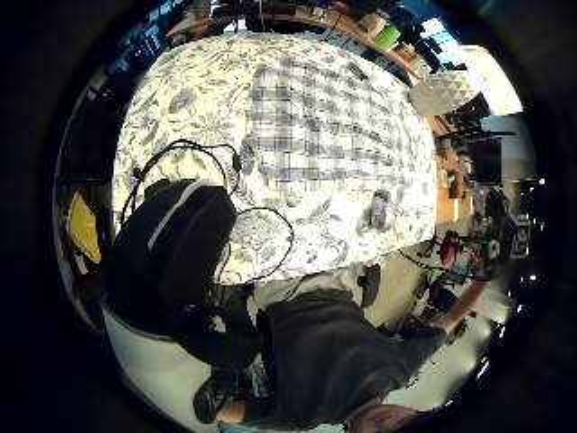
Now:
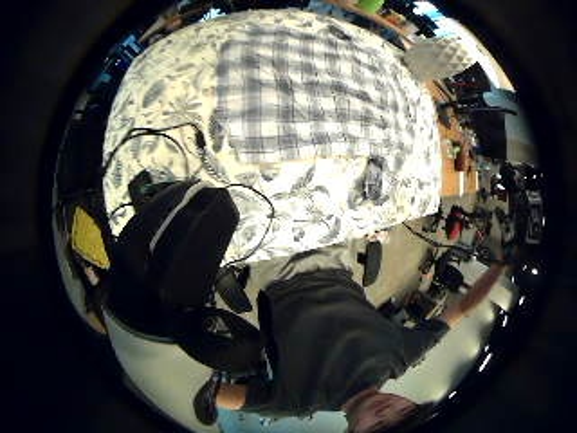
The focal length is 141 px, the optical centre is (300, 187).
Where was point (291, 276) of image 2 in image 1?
[293, 296]
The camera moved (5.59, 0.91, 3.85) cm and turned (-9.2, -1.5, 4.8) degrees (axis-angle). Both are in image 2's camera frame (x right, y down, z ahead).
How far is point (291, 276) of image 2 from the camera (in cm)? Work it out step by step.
Same point in image 1: (293, 296)
Lens distortion: too large to triangulate
Estimated depth ≈ 45.6 cm
